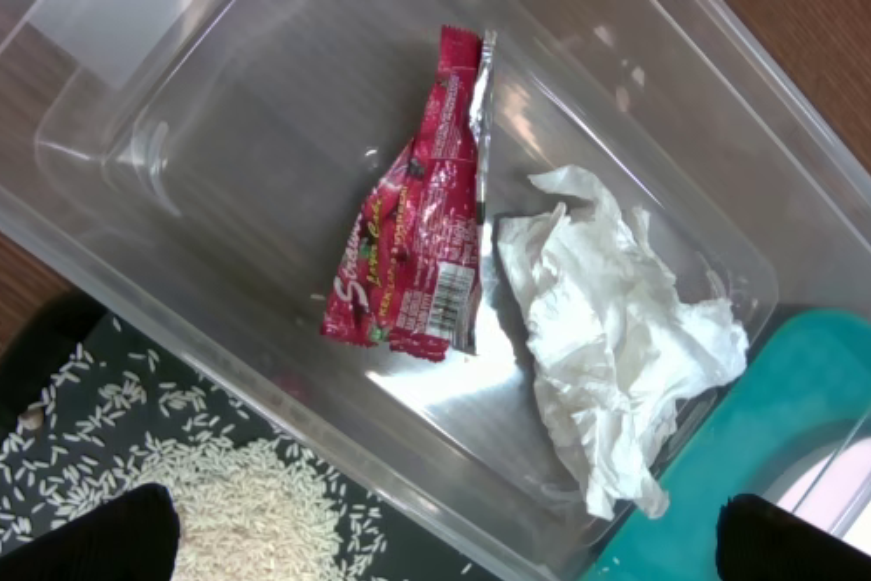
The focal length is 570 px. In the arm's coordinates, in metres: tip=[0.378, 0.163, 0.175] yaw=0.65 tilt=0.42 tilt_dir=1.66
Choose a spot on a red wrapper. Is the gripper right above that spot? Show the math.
Red wrapper: at (404, 297)
Where the gripper would land: (366, 348)
Gap right in the picture ≈ 0.016 m
Gap up in the picture ≈ 0.026 m
Picture right, in the arm's axes = (cos(yaw), sin(yaw)) = (cos(0.65), sin(0.65)) = (0.796, 0.605)
Picture up, in the arm's axes = (-sin(yaw), cos(yaw)) = (-0.605, 0.796)
Move = gap right · picture right + gap up · picture up = 0.016 · (0.796, 0.605) + 0.026 · (-0.605, 0.796) = (-0.003, 0.030) m
New position = tip + move = (0.378, 0.163) + (-0.003, 0.030) = (0.375, 0.193) m
Length of the move = √((-0.003)² + 0.030²) = 0.030 m
Lined up (within 0.02 m)? 0.030 ≥ 0.02, so no
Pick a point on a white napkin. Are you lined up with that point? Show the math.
White napkin: at (632, 349)
Where the gripper would land: (366, 348)
Gap right in the picture ≈ 0.116 m
Gap up in the picture ≈ 0.002 m
Picture right, in the arm's axes = (cos(yaw), sin(yaw)) = (cos(0.65), sin(0.65)) = (0.796, 0.605)
Picture up, in the arm's axes = (-sin(yaw), cos(yaw)) = (-0.605, 0.796)
Move = gap right · picture right + gap up · picture up = 0.116 · (0.796, 0.605) + 0.002 · (-0.605, 0.796) = (0.091, 0.072) m
New position = tip + move = (0.378, 0.163) + (0.091, 0.072) = (0.469, 0.235) m
Length of the move = √(0.091² + 0.072²) = 0.116 m
Lined up (within 0.02 m)? 0.116 ≥ 0.02, so no
